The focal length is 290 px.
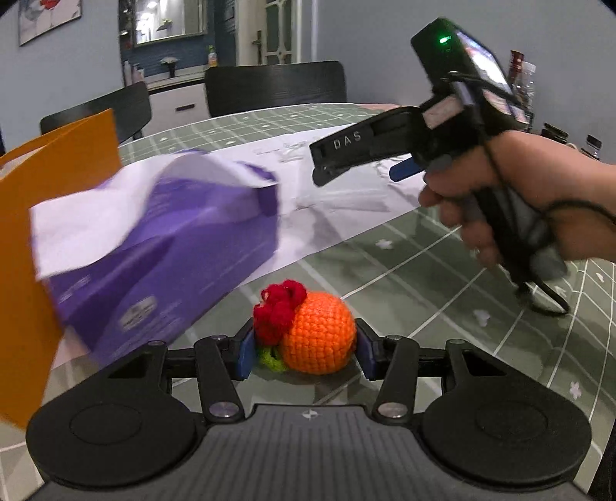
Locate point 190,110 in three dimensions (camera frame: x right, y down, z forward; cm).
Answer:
(-79.6, -97.7, 160.5)

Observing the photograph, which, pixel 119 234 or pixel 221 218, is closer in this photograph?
pixel 119 234

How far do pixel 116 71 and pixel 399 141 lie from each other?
5.973 feet

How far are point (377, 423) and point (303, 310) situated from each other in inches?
3.13

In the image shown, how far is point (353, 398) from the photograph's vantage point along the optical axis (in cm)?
12.9

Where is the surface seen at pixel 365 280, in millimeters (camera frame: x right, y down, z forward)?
(37, 15, 194)

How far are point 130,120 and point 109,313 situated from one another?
36.51 inches

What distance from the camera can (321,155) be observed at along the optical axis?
0.685 ft

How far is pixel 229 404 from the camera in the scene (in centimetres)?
6.3

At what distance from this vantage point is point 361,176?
0.32m

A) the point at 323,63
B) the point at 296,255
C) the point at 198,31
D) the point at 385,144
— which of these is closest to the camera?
the point at 385,144

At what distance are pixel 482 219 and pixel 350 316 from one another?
11.2 centimetres

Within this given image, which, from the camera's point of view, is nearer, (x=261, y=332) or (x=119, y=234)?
(x=119, y=234)

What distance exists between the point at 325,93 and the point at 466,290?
724 mm

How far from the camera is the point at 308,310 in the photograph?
13.1cm

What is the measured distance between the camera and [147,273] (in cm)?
12.7

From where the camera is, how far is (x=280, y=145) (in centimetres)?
41.5

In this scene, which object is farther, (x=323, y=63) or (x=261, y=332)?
(x=323, y=63)

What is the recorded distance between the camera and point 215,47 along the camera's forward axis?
1.69 meters

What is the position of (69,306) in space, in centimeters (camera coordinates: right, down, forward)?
(-10.7, 2.2, 9.3)

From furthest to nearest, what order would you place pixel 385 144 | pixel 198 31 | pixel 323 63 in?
pixel 198 31
pixel 323 63
pixel 385 144

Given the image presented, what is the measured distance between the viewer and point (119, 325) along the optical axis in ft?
0.39

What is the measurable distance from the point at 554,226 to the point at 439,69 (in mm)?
128
